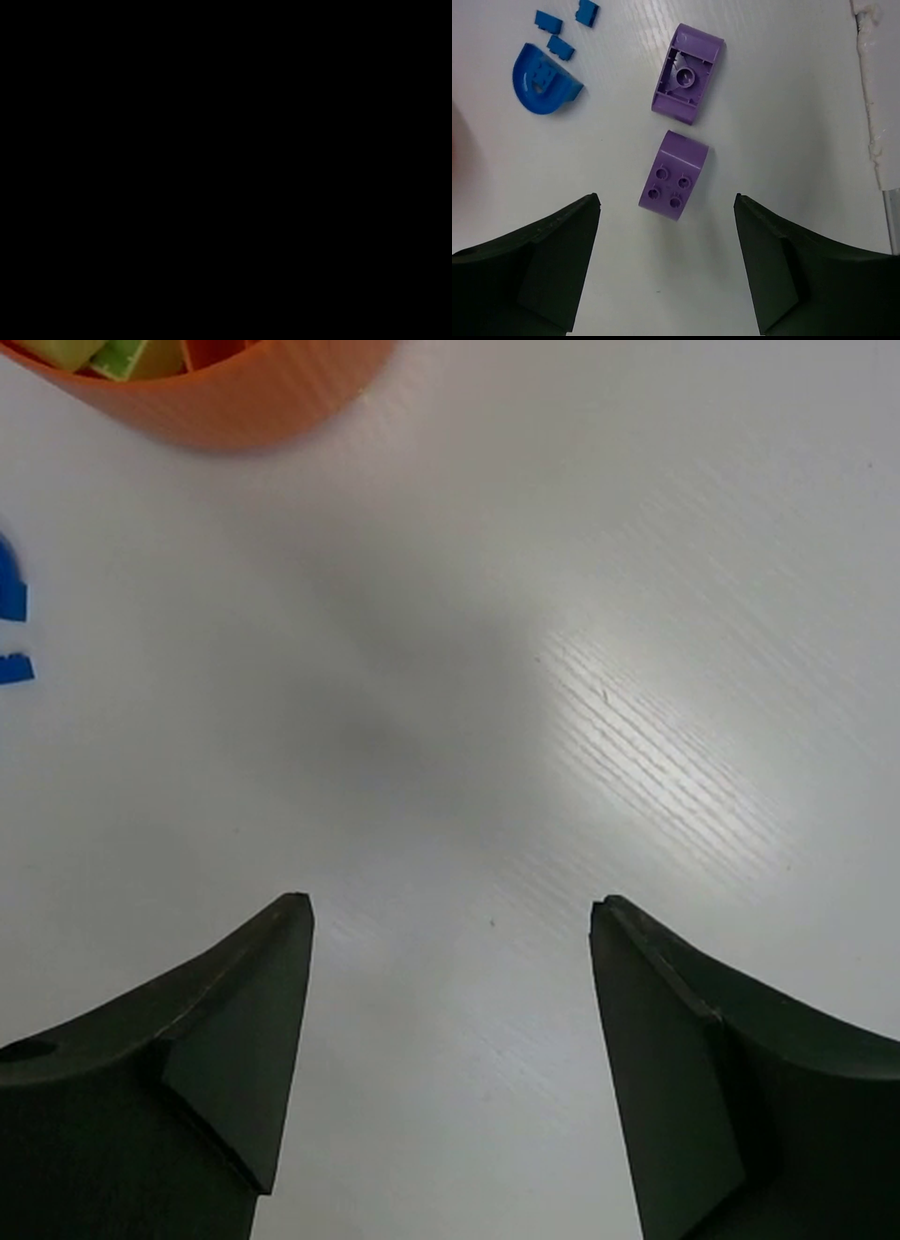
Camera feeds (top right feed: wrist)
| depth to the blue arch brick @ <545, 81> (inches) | 7.7 |
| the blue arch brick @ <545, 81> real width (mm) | 49 |
